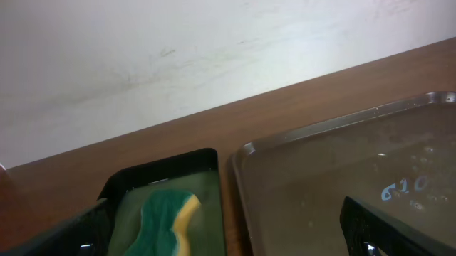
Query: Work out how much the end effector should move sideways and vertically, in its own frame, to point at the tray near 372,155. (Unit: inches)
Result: The alignment correction needed for the tray near 372,155 in gripper coordinates is 8.3 inches to the right and 4.3 inches down.
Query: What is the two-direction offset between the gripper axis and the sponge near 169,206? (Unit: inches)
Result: Move the gripper 3.0 inches to the left and 6.0 inches down.
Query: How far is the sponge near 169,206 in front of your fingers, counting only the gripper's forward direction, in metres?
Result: Looks like 0.155 metres.
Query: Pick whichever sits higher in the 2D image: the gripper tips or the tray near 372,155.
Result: In the 2D image, the tray near 372,155 appears higher than the gripper tips.
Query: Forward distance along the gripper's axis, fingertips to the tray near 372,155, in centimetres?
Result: Roughly 21.3 centimetres.
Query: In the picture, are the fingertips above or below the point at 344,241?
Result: The fingertips appear above the point at 344,241 in the picture.
